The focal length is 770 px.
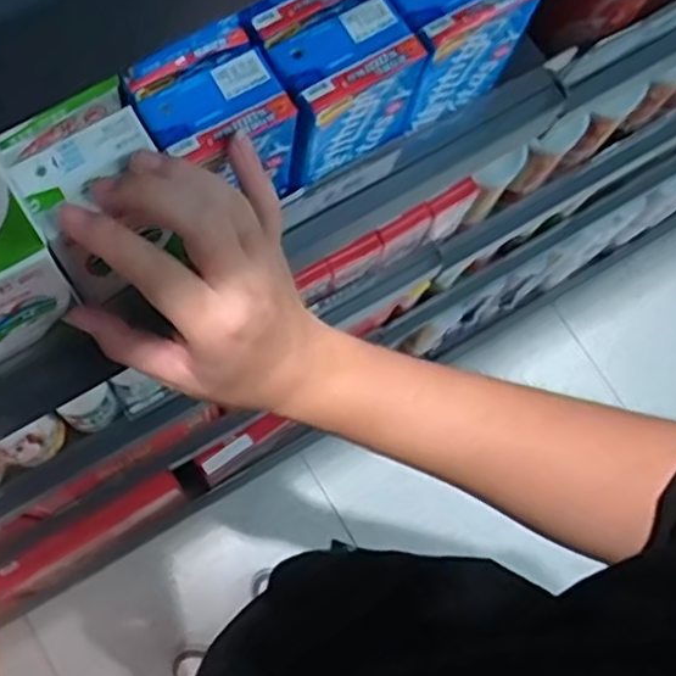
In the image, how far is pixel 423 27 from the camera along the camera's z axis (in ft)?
1.227

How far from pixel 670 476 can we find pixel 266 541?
1.152 m

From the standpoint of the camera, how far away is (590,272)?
164.2 cm

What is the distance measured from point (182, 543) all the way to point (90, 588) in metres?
0.195

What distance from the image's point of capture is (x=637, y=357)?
174.6cm

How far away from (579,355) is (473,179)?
1.071m

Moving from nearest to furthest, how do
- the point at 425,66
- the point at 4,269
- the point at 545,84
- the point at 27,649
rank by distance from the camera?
the point at 4,269 → the point at 425,66 → the point at 545,84 → the point at 27,649

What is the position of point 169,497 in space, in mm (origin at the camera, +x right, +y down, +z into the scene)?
(-252, 239, 1104)

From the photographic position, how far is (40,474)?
0.858 m

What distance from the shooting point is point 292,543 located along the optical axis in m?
1.463

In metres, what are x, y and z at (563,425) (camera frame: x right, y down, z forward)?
(0.114, 0.047, 0.416)

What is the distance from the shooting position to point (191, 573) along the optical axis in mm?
1439

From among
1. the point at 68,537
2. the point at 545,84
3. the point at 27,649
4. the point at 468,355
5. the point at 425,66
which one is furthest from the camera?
the point at 468,355

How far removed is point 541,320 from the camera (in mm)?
1666

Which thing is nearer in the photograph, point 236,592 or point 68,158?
point 68,158

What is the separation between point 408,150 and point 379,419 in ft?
0.516

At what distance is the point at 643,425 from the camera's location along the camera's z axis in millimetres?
426

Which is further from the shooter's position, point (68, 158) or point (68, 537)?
point (68, 537)

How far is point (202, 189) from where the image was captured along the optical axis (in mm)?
330

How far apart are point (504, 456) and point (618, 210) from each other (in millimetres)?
1020

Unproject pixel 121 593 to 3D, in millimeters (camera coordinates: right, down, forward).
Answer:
(-419, 495, 1410)

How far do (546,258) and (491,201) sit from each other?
525 mm

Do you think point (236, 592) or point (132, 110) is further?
point (236, 592)
